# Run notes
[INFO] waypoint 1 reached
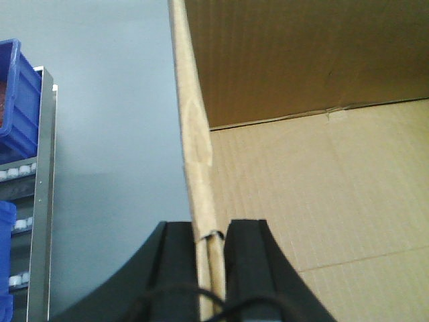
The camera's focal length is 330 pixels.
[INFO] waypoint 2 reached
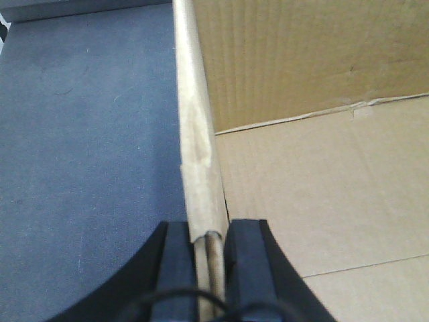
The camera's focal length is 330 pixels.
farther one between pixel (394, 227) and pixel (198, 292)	pixel (394, 227)
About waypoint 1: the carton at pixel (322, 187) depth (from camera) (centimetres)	31
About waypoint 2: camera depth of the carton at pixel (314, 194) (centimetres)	29
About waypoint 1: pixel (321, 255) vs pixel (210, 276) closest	pixel (210, 276)
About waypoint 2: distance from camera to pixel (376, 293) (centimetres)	25
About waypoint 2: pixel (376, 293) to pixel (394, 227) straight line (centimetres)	6
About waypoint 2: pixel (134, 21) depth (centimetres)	76
